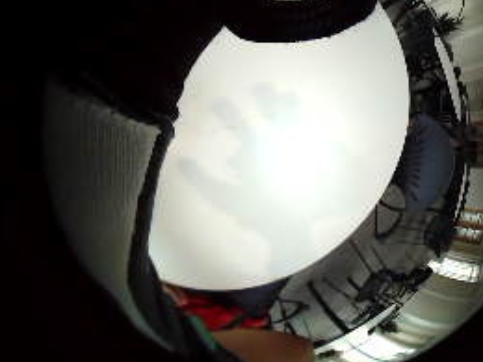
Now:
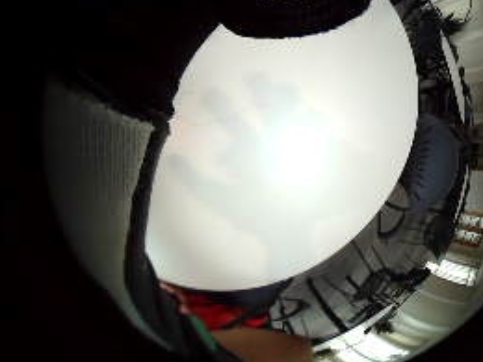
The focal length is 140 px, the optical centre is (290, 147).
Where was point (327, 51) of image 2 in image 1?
[323, 56]
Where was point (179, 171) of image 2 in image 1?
[181, 174]
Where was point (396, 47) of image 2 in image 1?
[391, 50]
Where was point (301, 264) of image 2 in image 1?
[300, 263]
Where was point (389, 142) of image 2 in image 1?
[384, 143]
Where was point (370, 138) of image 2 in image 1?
[365, 140]
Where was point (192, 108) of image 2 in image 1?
[193, 113]
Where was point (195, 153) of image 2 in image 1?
[197, 156]
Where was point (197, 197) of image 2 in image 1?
[199, 199]
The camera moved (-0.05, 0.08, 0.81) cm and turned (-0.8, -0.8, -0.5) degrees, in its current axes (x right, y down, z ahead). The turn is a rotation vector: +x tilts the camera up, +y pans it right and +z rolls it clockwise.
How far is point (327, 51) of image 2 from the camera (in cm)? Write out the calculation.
Same point in image 1: (323, 56)
Lens distortion: too large to triangulate
Estimated depth: about 18.7 cm
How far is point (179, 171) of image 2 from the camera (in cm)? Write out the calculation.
Same point in image 1: (181, 174)
Lens distortion: too large to triangulate
Estimated depth: about 14.2 cm
